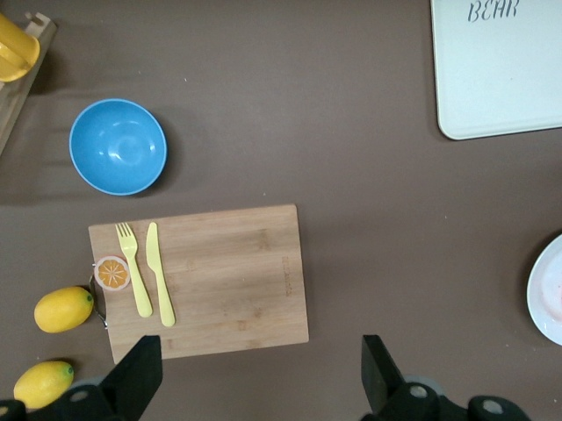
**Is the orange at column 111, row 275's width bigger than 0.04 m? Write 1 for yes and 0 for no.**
1

